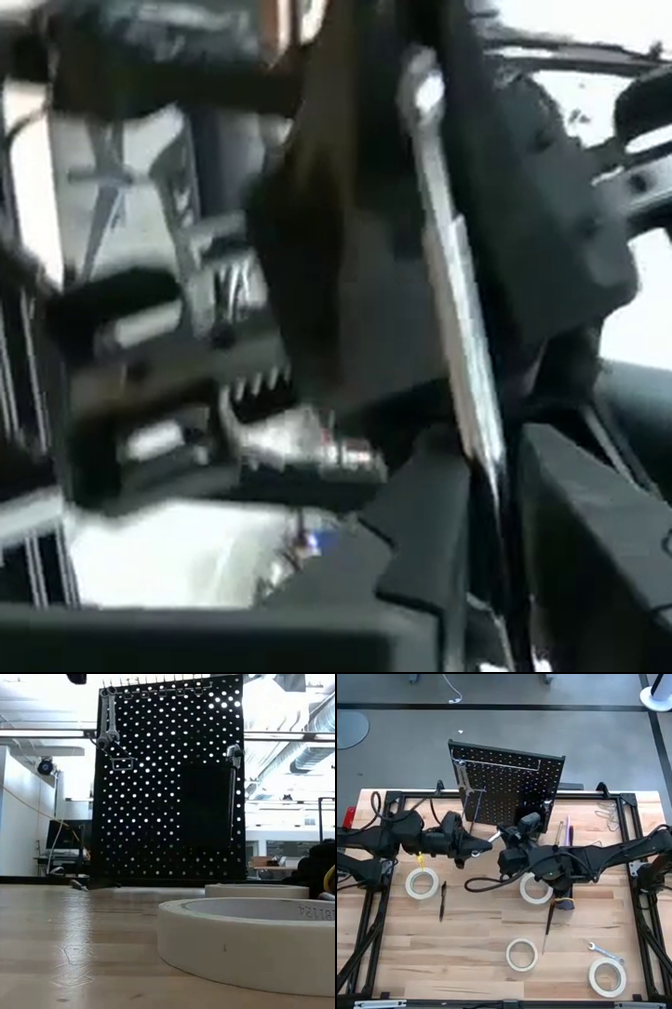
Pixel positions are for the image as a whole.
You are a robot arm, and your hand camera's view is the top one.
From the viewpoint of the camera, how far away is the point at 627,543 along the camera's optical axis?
0.07m

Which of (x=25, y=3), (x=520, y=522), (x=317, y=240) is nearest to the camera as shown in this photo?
(x=520, y=522)

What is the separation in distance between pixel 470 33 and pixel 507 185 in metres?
0.03

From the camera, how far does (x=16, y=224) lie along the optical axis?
0.65 metres

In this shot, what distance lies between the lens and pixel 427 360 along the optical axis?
0.472ft

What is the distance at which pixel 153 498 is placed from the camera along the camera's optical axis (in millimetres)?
185

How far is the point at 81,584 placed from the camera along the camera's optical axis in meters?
0.77

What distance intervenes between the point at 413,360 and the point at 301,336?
0.03m

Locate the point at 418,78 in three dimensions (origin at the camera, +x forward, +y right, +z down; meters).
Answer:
(0.108, 0.012, -0.038)

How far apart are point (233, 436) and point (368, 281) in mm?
67

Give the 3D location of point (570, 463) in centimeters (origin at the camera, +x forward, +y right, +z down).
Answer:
(8.8, 2.9, 1.6)

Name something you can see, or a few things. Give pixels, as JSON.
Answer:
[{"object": "slim wrench", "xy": [451, 285]}]

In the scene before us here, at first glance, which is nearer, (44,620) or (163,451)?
(44,620)

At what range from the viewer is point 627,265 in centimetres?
15.2

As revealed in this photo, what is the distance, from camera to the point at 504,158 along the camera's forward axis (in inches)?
4.78

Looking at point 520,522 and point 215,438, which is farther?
point 215,438

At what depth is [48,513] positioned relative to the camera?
0.69m

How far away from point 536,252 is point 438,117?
1.47 inches
